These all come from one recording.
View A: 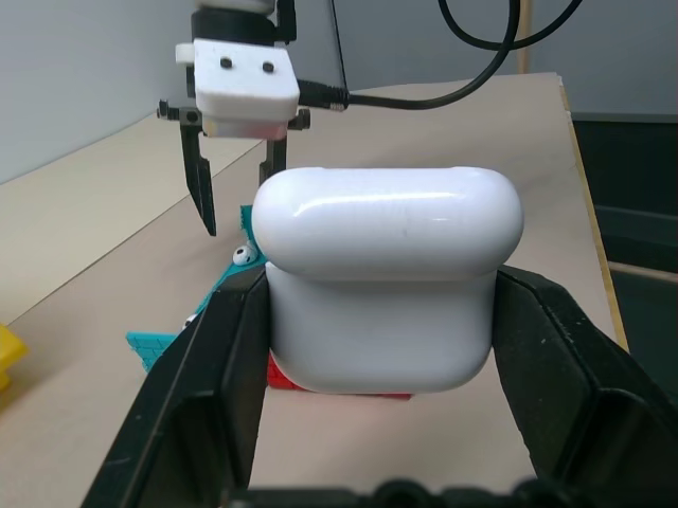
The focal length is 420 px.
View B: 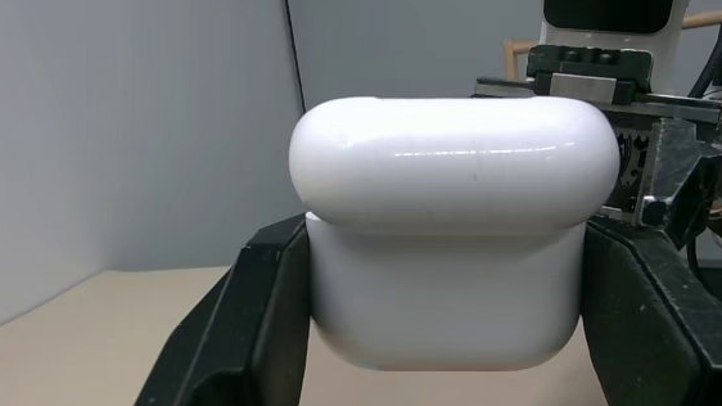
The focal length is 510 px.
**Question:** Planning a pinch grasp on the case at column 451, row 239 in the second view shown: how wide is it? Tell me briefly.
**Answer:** Looks like 4.7 centimetres.

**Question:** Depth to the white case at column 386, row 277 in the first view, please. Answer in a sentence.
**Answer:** The depth is 7.8 centimetres.

